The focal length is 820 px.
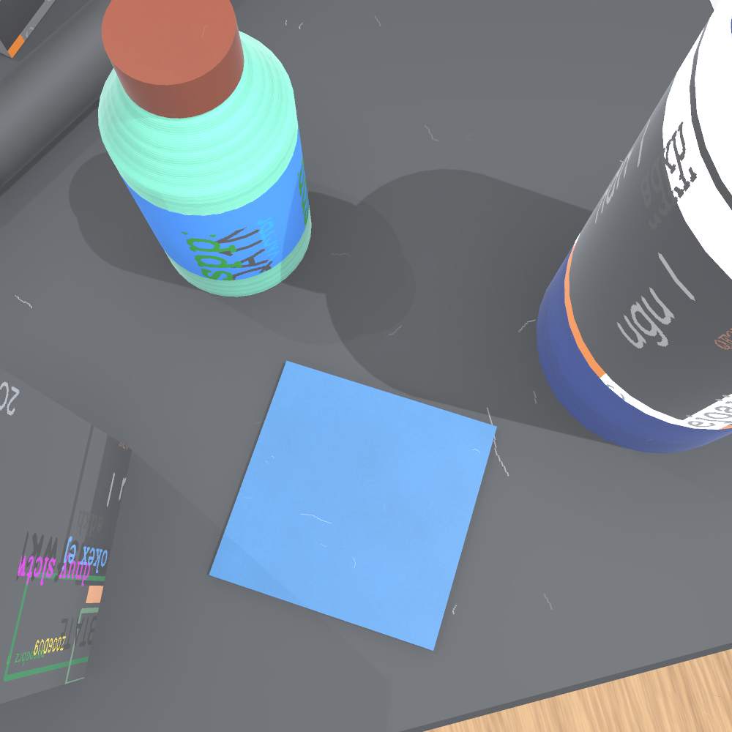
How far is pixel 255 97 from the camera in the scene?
20.0cm

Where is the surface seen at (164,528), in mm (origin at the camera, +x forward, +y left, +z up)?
(255, 63, -51)

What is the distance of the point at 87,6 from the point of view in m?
0.278

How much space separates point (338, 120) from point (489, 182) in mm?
59

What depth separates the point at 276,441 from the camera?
0.850ft

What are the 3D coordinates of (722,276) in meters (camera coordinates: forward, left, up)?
(0.152, -0.066, 0.017)

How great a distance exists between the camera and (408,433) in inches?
10.23

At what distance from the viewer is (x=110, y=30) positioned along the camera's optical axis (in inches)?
7.19

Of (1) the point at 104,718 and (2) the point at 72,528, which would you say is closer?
(2) the point at 72,528

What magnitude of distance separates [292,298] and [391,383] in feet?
0.146

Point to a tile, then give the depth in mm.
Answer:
[356,504], 254 mm

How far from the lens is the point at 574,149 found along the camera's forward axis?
11.47 inches

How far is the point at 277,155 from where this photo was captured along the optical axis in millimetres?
210

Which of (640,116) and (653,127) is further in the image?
(640,116)

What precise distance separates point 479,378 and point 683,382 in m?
0.083

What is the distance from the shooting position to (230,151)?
201 mm

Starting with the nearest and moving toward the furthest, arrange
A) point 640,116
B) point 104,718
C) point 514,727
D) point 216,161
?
point 216,161 < point 104,718 < point 640,116 < point 514,727

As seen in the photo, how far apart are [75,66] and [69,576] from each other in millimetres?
166
